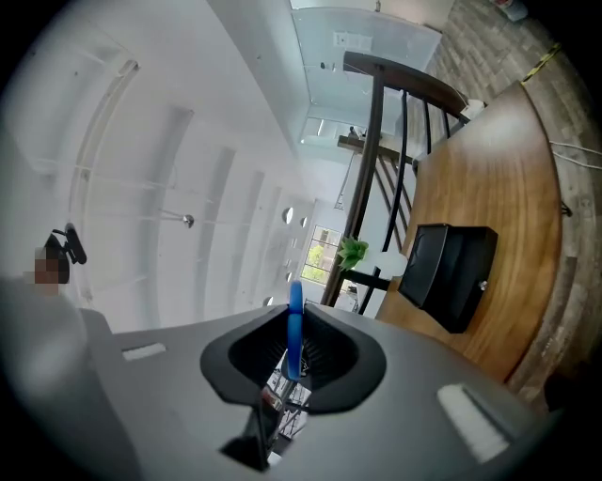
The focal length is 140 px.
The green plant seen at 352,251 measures 10.3 cm across.
